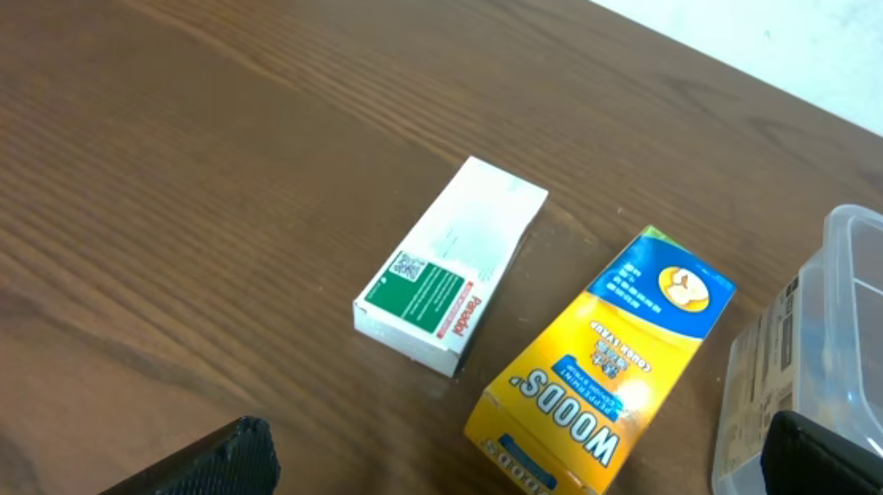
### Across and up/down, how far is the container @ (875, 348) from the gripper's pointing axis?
The sideways and vertical offset from the gripper's axis to the container @ (875, 348) is 17.3 cm right and 7.1 cm down.

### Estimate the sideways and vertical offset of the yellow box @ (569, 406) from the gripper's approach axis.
The in-plane displacement from the gripper axis to the yellow box @ (569, 406) amounts to 2.4 cm right and 6.6 cm down.

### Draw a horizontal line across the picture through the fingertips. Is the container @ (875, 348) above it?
Yes.

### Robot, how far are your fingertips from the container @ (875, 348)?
Right now, the container @ (875, 348) is 22.6 cm from the gripper tips.

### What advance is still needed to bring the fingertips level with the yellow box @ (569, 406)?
Moving straight along its axis, the tool tip reaches the level of the yellow box @ (569, 406) after 8.2 cm.

